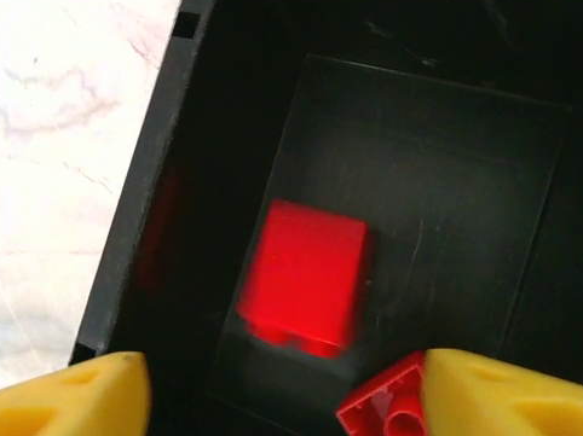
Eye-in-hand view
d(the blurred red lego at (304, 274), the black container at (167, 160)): 5 cm
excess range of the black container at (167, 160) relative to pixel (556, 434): 5 cm
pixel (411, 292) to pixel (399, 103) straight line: 7 cm
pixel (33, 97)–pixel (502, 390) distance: 24 cm
